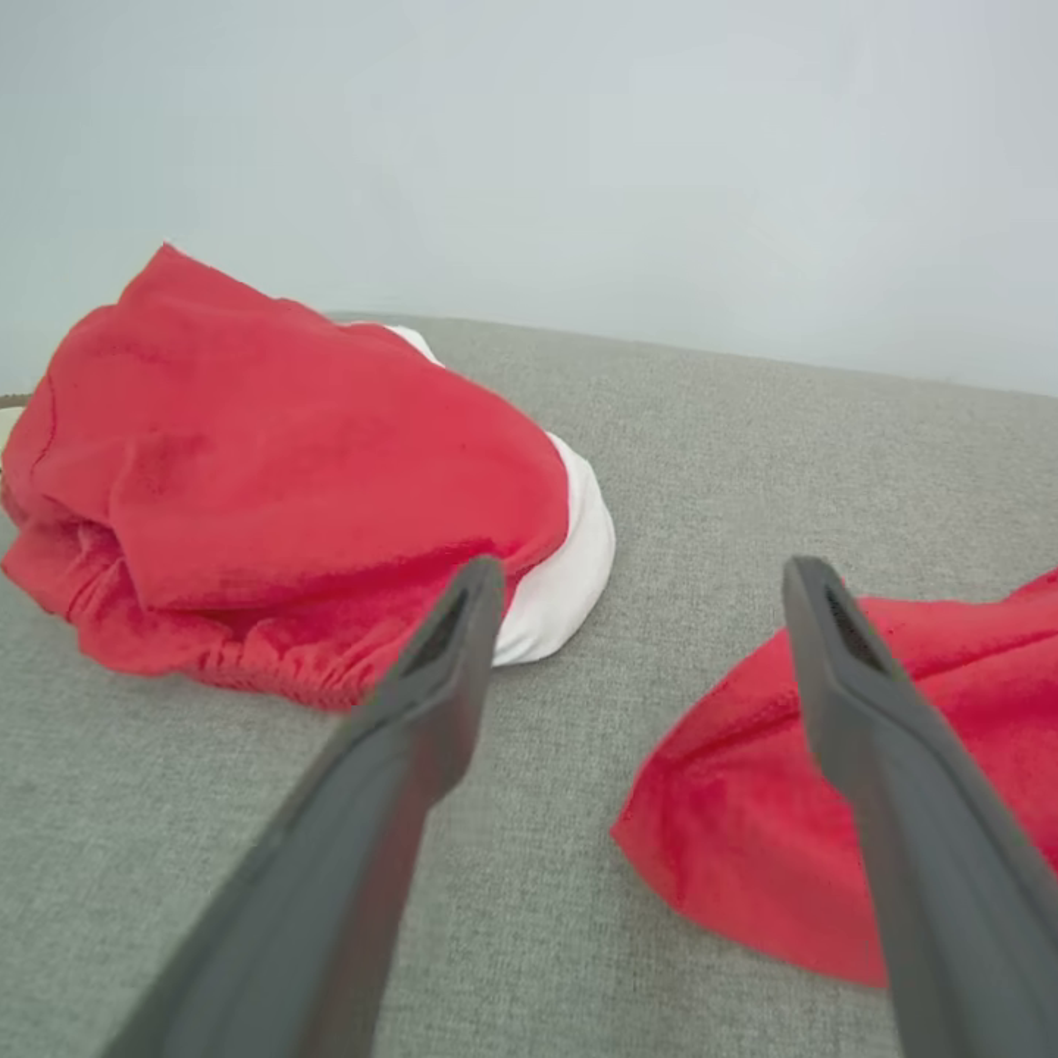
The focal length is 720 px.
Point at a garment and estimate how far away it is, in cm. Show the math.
Location: (263, 475)
Edge pixels: (21, 416), (586, 612)
Size in pixels = √((586 − 21)² + (612 − 416)²) = 598 px
Physical size ≈ 18.7 cm
Distance from the camera = focal length × physical size ÷ size in pixels = 720 × 18.7 ÷ 598 = 22.5 cm
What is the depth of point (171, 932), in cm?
15.5
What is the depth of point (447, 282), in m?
0.557
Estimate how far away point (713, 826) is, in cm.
16.0
